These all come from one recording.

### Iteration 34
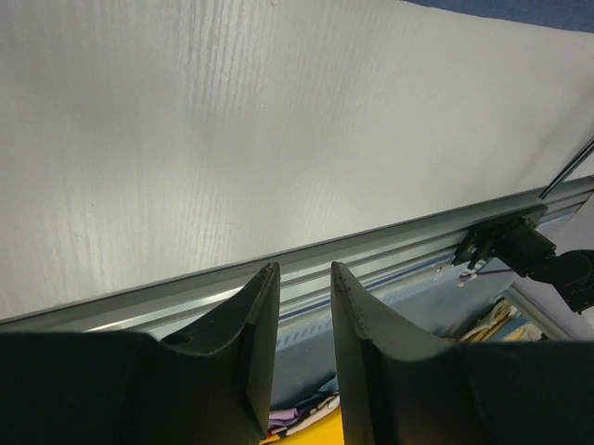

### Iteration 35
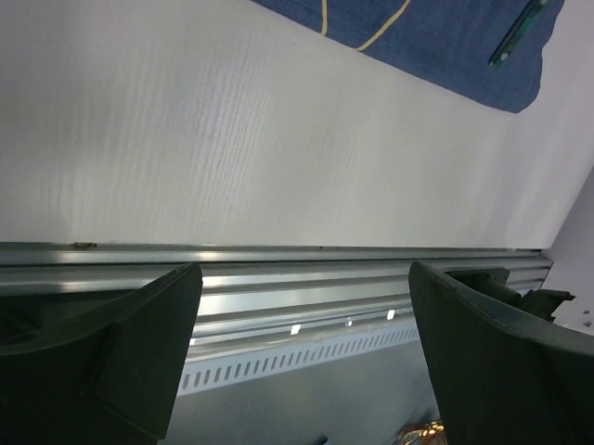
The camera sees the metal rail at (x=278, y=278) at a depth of 351 millimetres.
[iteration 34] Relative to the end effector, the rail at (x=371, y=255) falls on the right.
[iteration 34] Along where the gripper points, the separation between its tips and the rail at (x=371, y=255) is 132 millimetres.
